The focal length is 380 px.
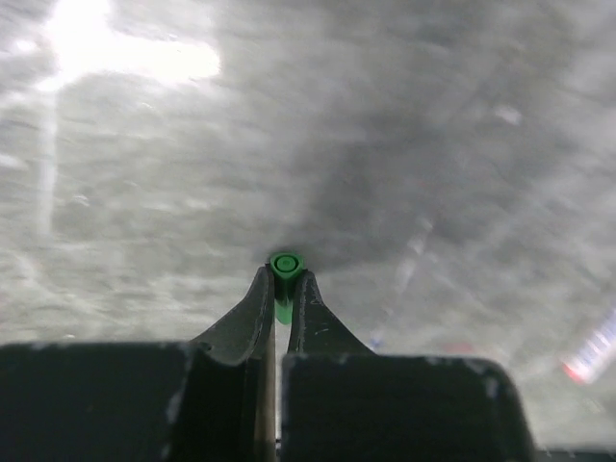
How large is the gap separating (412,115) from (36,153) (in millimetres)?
118

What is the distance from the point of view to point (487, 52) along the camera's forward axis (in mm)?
103

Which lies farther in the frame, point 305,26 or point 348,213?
point 348,213

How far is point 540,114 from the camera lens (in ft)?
0.376

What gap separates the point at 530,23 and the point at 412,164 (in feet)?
0.158

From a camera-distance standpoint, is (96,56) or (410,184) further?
(410,184)

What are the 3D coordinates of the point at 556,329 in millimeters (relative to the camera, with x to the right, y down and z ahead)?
(128, 49, 191)

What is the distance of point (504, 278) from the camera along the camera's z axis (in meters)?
0.164

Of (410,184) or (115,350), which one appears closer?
(115,350)

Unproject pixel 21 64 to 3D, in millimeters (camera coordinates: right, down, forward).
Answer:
(-77, -46, 101)

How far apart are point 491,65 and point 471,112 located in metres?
0.014

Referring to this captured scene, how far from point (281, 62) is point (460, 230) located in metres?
0.091

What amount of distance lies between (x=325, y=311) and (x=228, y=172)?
5.7cm

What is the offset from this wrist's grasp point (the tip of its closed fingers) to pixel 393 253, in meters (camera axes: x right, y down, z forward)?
(0.041, -0.010, 0.002)

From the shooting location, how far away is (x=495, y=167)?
0.127m

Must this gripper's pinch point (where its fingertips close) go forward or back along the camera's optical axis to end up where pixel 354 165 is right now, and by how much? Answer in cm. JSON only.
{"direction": "back", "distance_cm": 2.5}

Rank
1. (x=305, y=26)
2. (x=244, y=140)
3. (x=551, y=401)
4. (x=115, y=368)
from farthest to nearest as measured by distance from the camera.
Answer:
(x=551, y=401), (x=244, y=140), (x=305, y=26), (x=115, y=368)

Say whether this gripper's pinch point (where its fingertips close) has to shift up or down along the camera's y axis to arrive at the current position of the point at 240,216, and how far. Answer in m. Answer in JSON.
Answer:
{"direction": "up", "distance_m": 0.024}

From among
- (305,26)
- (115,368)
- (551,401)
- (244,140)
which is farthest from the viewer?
(551,401)

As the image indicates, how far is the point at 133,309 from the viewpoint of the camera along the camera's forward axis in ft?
0.557

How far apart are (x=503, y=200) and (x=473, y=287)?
0.155ft

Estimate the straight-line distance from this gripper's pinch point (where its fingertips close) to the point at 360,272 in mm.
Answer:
30

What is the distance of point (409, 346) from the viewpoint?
0.641 ft

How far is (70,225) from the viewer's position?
0.137 meters

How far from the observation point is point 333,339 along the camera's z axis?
8.1 cm

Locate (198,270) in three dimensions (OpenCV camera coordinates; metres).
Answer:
(-0.044, 0.015, 0.155)

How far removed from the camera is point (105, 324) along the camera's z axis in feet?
0.580
